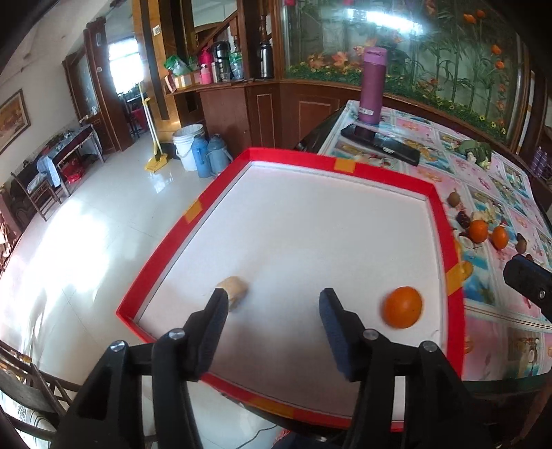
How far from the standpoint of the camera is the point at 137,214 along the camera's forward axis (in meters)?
1.44

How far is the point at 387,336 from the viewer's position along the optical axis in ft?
0.43

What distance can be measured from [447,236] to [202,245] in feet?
0.81

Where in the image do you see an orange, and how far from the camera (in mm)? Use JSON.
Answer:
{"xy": [403, 306], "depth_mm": 122}

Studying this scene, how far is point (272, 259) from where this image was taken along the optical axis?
184 mm

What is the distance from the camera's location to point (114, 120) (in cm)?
218.9

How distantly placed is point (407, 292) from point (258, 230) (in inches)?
5.69

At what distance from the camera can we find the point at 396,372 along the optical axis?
60 mm

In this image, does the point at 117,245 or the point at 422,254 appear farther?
the point at 117,245

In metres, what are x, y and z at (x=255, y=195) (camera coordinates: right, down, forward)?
(-0.020, -0.049, 0.244)

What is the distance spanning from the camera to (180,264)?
188 mm

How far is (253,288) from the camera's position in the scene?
0.545 ft

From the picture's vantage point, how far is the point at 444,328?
0.12 m

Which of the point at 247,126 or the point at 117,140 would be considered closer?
the point at 247,126

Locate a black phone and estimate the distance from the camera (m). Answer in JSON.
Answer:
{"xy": [380, 143], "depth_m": 0.345}

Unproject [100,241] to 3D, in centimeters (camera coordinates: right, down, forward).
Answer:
(-137.1, 2.5, 128.0)

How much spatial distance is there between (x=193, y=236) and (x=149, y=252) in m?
1.20

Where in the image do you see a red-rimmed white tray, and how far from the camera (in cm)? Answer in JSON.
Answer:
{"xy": [443, 222], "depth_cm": 17.4}

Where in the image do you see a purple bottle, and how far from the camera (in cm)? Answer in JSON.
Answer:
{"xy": [371, 91], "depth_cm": 39.5}

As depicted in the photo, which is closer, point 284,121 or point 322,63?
point 322,63

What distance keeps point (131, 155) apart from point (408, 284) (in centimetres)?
324.5
